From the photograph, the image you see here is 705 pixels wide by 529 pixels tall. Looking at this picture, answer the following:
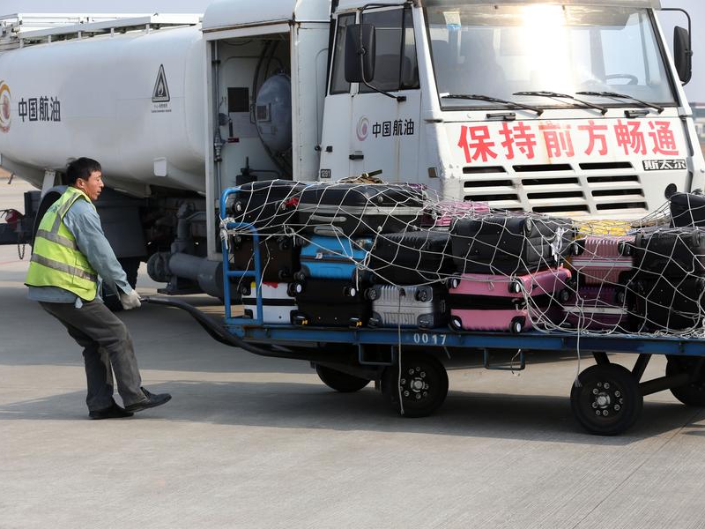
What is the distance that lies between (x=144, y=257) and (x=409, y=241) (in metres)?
8.03

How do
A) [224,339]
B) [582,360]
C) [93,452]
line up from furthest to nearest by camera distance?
[582,360] → [224,339] → [93,452]

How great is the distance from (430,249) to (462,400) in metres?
1.50

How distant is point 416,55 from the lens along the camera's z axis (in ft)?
33.5

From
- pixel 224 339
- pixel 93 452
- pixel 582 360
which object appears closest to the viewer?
pixel 93 452

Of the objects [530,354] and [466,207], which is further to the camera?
[530,354]

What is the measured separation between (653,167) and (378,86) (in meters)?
2.42

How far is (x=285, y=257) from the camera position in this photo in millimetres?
8413

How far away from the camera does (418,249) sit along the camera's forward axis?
792cm

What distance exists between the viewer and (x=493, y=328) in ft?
25.3

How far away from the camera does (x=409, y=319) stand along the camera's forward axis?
796 centimetres

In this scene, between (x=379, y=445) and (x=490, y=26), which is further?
(x=490, y=26)

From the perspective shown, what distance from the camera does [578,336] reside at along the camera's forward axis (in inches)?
293

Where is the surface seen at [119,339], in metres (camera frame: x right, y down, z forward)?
(-1.59, 0.52, 8.43)

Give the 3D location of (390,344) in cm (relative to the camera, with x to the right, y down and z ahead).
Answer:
(25, 53, 812)

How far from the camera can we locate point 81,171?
27.9ft

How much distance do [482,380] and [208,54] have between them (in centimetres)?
469

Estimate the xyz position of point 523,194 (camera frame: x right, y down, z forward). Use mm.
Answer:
(1373, -561, 9870)

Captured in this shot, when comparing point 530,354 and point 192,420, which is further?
point 530,354

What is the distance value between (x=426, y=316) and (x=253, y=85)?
5.37m

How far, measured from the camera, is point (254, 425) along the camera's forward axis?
8.13 metres

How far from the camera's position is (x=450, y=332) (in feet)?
25.8

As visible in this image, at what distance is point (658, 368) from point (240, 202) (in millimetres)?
3772
